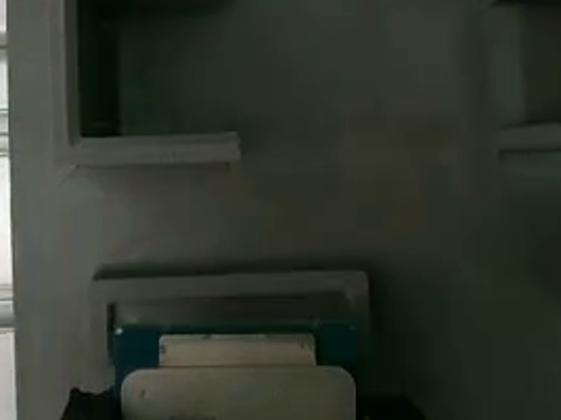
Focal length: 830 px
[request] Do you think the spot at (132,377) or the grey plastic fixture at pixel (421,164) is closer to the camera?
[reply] spot at (132,377)
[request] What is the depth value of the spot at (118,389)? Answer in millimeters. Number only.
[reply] 146
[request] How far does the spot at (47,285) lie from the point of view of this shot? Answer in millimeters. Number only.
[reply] 180
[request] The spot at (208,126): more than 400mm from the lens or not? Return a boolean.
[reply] False
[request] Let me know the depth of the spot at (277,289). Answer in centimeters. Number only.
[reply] 17.5
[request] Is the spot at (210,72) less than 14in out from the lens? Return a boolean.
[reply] True
